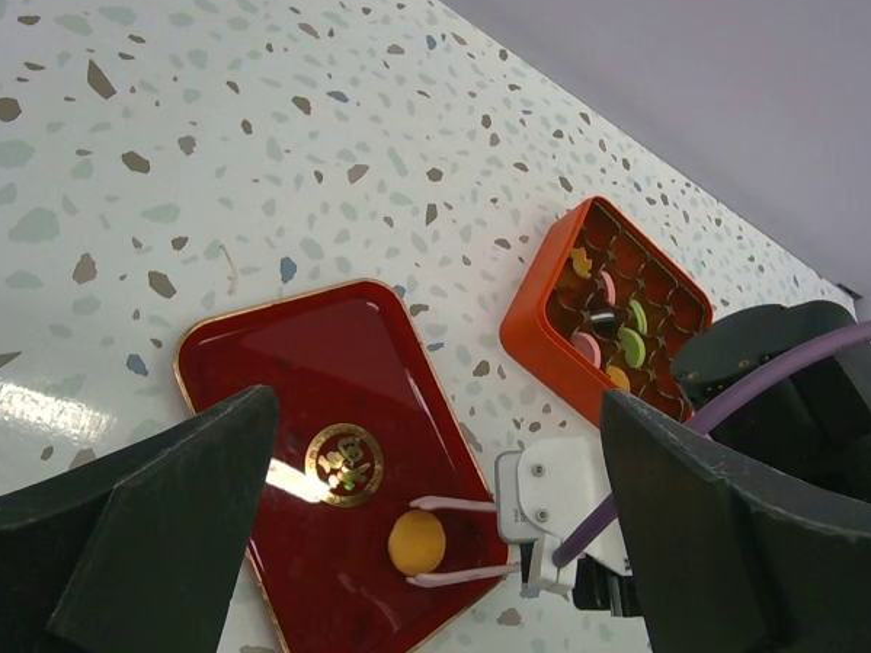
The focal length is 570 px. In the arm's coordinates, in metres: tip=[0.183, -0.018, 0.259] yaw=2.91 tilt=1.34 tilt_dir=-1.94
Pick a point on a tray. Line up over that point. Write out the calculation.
Tray: pixel (338, 351)
Spot straight below the gripper: (242, 506)
Error right in the picture ≈ 0.049 m
Error up in the picture ≈ 0.110 m
Picture right, in the arm's axes = (cos(yaw), sin(yaw)) = (cos(2.91), sin(2.91)) = (-0.973, 0.230)
Picture up, in the arm's axes = (-sin(yaw), cos(yaw)) = (-0.230, -0.973)
Move = error right * picture right + error up * picture up = 0.049 * (-0.973, 0.230) + 0.110 * (-0.230, -0.973) = (-0.073, -0.096) m
New position = tip + move = (0.183, -0.018) + (-0.073, -0.096) = (0.110, -0.114) m
Length of the move = sqrt((-0.073)^2 + (-0.096)^2) = 0.121 m
Lined up to begin with (within 0.02 m)? 0.121 >= 0.02, so no
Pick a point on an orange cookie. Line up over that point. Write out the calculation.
Orange cookie: pixel (419, 537)
Spot straight below the gripper: (242, 506)
Error right in the picture ≈ 0.116 m
Error up in the picture ≈ -0.014 m
Picture right, in the arm's axes = (cos(yaw), sin(yaw)) = (cos(2.91), sin(2.91)) = (-0.973, 0.230)
Picture up, in the arm's axes = (-sin(yaw), cos(yaw)) = (-0.230, -0.973)
Move = error right * picture right + error up * picture up = 0.116 * (-0.973, 0.230) + (-0.014) * (-0.230, -0.973) = (-0.110, 0.040) m
New position = tip + move = (0.183, -0.018) + (-0.110, 0.040) = (0.073, 0.022) m
Length of the move = sqrt((-0.110)^2 + 0.040^2) = 0.117 m
Lined up to begin with (within 0.02 m)? 0.117 >= 0.02, so no
